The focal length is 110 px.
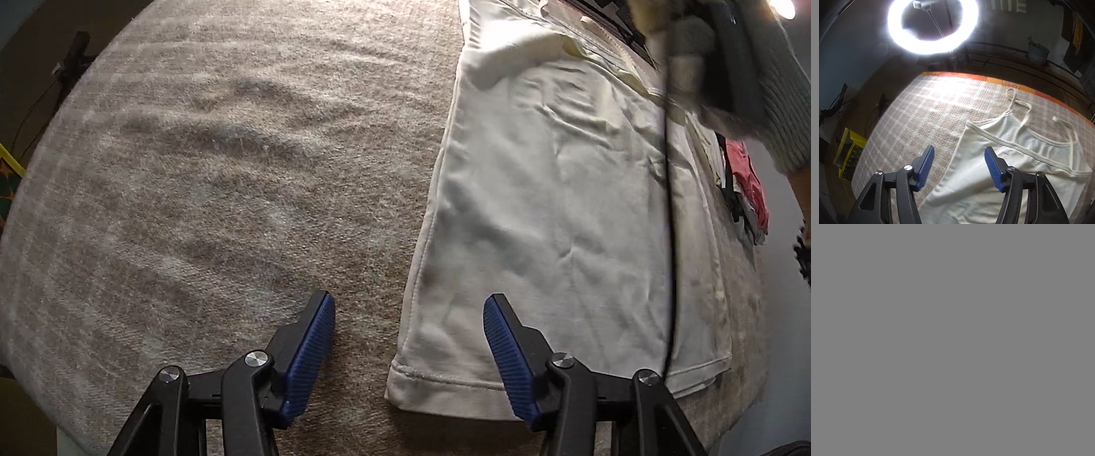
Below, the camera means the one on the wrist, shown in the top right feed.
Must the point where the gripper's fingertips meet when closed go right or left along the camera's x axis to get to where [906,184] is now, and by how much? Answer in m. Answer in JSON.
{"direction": "left", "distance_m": 0.034}

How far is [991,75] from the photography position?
77.5cm

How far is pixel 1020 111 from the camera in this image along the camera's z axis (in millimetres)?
220

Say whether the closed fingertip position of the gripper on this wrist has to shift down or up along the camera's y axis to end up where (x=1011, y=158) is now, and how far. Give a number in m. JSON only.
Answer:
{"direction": "down", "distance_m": 0.034}

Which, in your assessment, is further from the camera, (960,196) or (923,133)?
(923,133)

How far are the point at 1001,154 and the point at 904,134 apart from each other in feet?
0.776

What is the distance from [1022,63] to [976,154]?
0.627 m

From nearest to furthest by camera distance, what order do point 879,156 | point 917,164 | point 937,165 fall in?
point 917,164 → point 937,165 → point 879,156

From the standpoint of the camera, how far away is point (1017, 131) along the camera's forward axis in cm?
18.9

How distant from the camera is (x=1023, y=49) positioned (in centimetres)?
53.2

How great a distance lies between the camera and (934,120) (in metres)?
0.257

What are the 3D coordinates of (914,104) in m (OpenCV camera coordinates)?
(-0.135, -0.042, 0.312)

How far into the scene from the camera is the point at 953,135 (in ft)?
0.725

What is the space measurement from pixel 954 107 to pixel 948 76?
0.154 metres

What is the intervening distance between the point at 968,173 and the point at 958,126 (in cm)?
10.3

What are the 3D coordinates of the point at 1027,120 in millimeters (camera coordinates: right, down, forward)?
(161, 6, 205)

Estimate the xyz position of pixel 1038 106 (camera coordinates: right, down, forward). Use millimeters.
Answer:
(215, -32, 221)

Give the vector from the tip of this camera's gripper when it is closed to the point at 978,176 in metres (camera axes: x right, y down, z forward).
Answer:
(0.034, 0.064, 0.032)

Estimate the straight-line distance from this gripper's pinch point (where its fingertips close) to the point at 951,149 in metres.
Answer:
0.083

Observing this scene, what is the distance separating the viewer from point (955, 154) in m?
0.194

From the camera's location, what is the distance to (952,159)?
19.1 centimetres

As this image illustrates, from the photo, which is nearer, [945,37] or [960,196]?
[960,196]

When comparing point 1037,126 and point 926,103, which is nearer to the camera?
point 1037,126

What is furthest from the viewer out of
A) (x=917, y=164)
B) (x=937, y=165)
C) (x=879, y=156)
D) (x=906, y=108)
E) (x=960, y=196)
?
(x=906, y=108)

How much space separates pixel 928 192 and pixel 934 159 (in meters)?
0.072

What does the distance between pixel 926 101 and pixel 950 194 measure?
10.03 inches

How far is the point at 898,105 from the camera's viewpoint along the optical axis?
0.332 m
